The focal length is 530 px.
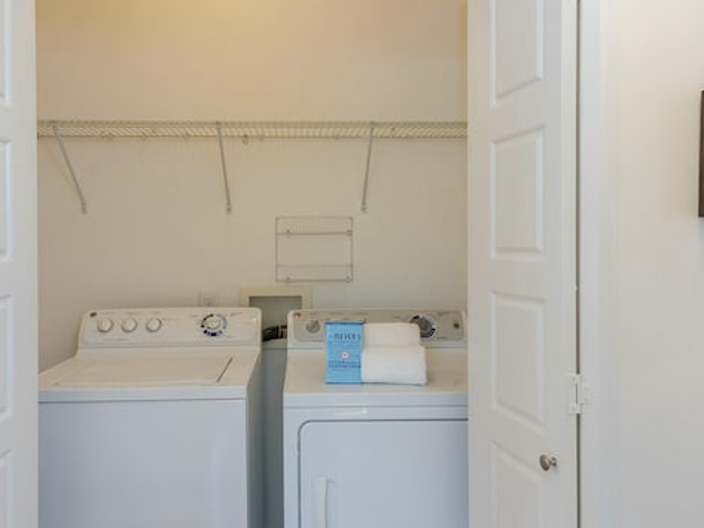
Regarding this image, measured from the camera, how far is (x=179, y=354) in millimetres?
2287

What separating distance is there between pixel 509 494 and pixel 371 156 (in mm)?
1644

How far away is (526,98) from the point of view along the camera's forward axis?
1.36 m

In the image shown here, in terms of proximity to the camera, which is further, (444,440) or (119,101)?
(119,101)

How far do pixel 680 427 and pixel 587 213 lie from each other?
692mm

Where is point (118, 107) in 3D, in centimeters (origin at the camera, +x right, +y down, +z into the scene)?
(-113, -76, 248)

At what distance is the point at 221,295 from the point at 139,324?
0.41 metres

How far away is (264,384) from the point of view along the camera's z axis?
2.57 metres

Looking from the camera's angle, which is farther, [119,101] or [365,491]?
[119,101]

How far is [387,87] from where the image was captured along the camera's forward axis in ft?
8.51

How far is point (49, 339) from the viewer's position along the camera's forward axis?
249 cm

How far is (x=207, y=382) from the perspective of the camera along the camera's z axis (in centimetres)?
179

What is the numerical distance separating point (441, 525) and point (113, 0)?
2.65m

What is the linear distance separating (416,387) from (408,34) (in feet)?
5.58

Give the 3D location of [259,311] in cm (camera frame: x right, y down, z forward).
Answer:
(-43, 22, 241)

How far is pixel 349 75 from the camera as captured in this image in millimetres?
2575

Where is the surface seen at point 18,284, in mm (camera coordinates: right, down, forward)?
(-916, 57, 1394)

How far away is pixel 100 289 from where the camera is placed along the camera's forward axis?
2504 millimetres

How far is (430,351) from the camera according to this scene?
7.73 feet

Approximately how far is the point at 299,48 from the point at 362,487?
1.96 metres

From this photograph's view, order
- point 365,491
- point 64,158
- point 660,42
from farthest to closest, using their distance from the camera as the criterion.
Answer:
point 64,158 > point 365,491 > point 660,42

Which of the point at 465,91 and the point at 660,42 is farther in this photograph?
the point at 465,91

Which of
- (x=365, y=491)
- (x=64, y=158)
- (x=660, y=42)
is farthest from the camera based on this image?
(x=64, y=158)
